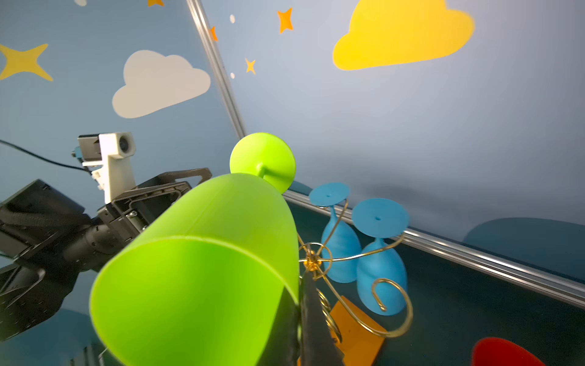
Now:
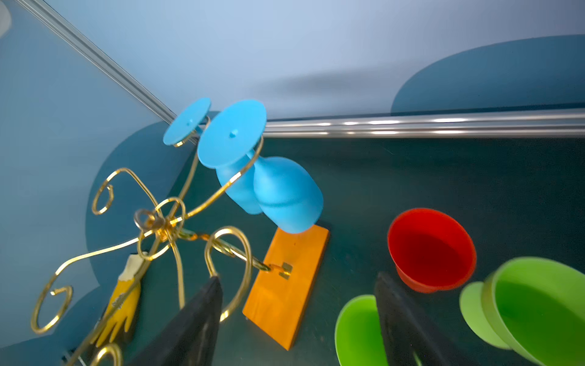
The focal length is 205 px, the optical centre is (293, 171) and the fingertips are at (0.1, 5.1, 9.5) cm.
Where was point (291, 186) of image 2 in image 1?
[394, 273]
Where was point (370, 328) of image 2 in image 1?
out of view
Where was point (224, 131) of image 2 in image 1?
[370, 214]
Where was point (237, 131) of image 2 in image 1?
[382, 217]
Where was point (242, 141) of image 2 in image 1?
[387, 227]
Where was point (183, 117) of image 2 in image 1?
[324, 189]
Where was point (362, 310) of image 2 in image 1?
out of view
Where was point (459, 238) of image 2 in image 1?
out of view
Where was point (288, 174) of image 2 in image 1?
[394, 263]
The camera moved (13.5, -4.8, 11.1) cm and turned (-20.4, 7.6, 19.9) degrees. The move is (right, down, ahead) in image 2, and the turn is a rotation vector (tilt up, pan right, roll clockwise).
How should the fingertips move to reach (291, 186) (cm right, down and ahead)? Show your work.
Match in image 1: (394, 273)
Lens distortion: small
Without the rotation = (394, 273) rotated by (20.4, -7.6, -19.9) degrees = (369, 161)
Disparity in x = 369 - 291 = 78 px
Pixels from centre = 369 - 293 = 76 px
Depth = (focal length × move right - pixels from centre × move ahead) / disparity = (205 × 13.5 - 76 × 11.1) / 78 = (2767.5 - 843.6) / 78 = 1923.9 / 78 = 24.7 cm
Right of the camera = (x - centre x) × depth / focal length = (291 - 293) × 24.7 / 205 = -0.2 cm
Down from the camera = (y - centre y) × depth / focal length = (186 - 171) × 24.7 / 205 = 1.8 cm
From the fingertips = (right, down, depth) - fingertips = (-0.2, 1.8, 24.7) - (0.1, 5.1, 9.5) = (-0.3, -3.3, 15.2) cm
Would closing now pinch that exact spot? no
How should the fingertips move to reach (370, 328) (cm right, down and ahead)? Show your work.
Match in image 1: out of view, so can't triangulate
Estimated depth ≈ 28.0 cm
Right of the camera ≈ 10.6 cm
Down from the camera ≈ 20.1 cm
From the fingertips = (right, down, depth) - fingertips = (10.6, 20.1, 28.0) - (0.1, 5.1, 9.5) = (10.5, 15.0, 18.5) cm
Would closing now pinch that exact spot? no
